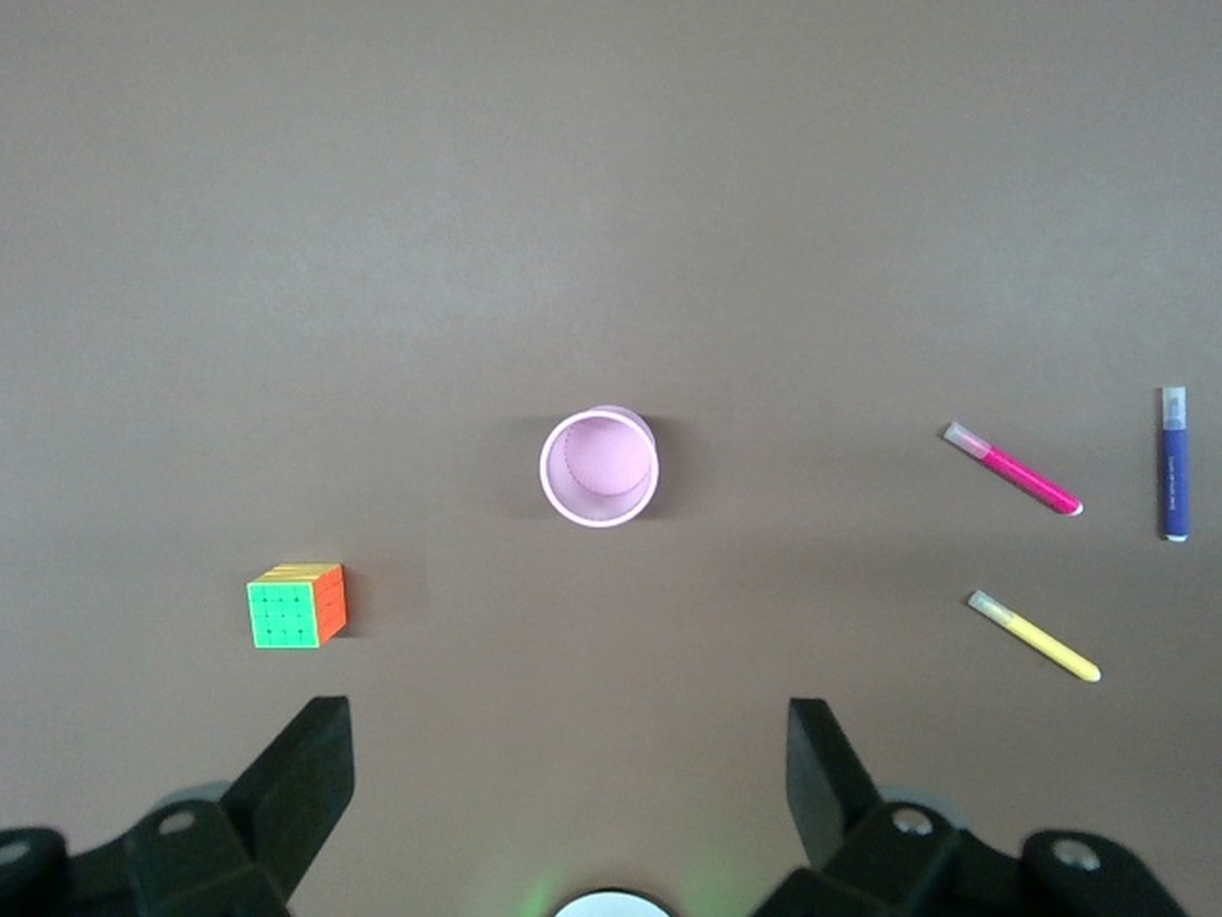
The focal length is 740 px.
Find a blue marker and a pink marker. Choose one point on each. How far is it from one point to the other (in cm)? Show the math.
Blue marker: at (1173, 396), depth ~ 60.9 cm
Pink marker: at (1007, 467), depth ~ 62.3 cm
Gap in the image plane ~ 14.4 cm
Depth gap = 62.3 - 60.9 = 1.4 cm
Total distance = sqrt(gap in the image plane**2 + depth gap**2) = sqrt(14.4**2 + 1.4**2) = 14.5 cm
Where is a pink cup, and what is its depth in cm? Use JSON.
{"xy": [600, 457], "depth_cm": 65.3}
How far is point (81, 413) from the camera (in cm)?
68.8
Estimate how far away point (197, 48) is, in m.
0.628
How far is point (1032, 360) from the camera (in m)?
0.617
